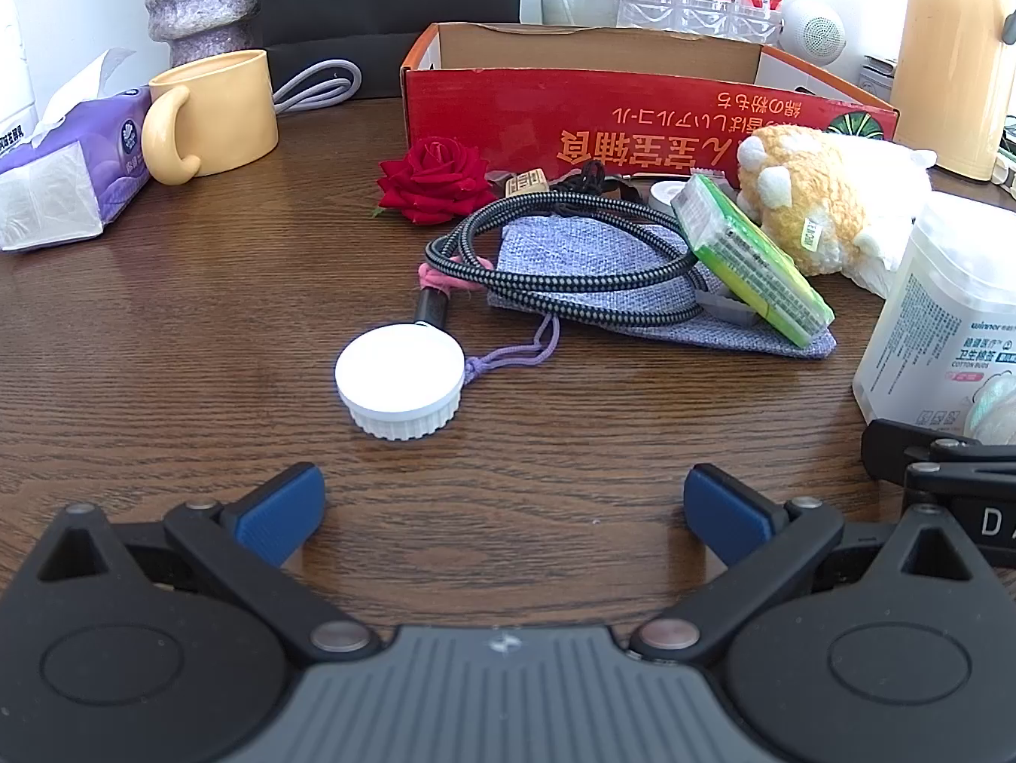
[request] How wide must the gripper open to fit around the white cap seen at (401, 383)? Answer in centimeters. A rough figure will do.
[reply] 4 cm
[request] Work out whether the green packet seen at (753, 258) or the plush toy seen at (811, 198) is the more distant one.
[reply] The plush toy
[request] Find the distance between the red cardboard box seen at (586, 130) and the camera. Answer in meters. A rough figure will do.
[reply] 0.31 m
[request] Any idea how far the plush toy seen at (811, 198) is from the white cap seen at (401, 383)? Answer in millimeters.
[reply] 186 mm
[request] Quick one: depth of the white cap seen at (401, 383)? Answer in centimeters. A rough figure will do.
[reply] 17 cm
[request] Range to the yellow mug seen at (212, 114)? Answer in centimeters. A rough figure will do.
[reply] 34 cm
